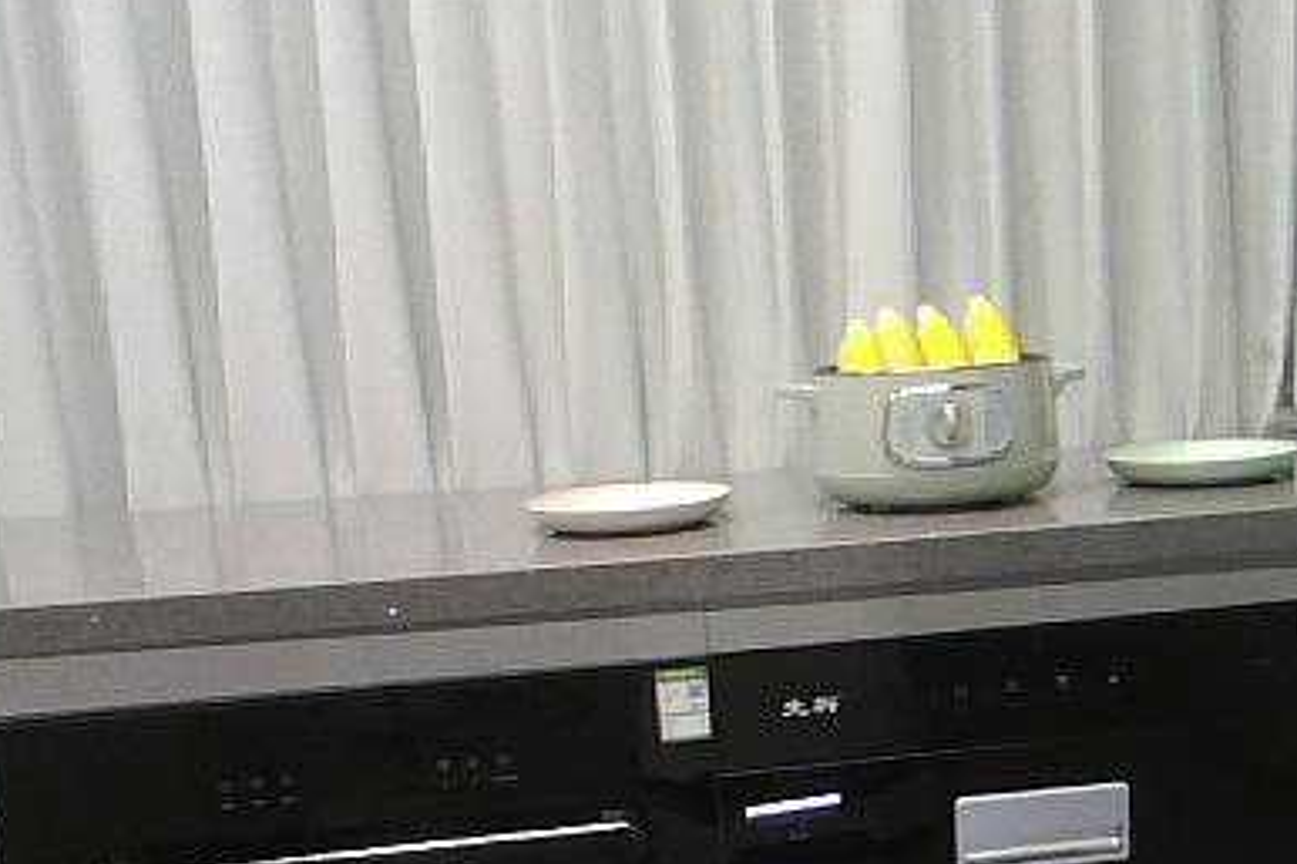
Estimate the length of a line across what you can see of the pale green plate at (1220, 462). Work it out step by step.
Real size ~ 17.9 cm
Edge pixels: (1110, 467), (1295, 459)
Size in the image = sqrt((1295 - 1110)**2 + (467 - 459)**2) = 185 px
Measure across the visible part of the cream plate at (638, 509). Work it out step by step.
Real size ~ 18.4 cm
Edge pixels: (529, 509), (724, 509)
Size in the image = 724 - 529 = 195 px
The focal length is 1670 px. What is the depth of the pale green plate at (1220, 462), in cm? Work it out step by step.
Distance = focal length * real size / size in the image = 1670 * 17.9 / 185 = 161.6 cm
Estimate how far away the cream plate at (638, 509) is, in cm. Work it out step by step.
Distance = focal length * real size / size in the image = 1670 * 18.4 / 195 = 157.6 cm
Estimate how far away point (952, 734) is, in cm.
148.1
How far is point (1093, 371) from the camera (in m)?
2.06
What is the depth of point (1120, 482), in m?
1.72
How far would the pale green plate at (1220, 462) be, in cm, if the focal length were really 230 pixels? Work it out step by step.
Distance = focal length * real size / size in the image = 230 * 17.9 / 185 = 22.3 cm
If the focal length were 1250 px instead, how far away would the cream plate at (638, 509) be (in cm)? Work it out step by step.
Distance = focal length * real size / size in the image = 1250 * 18.4 / 195 = 117.9 cm
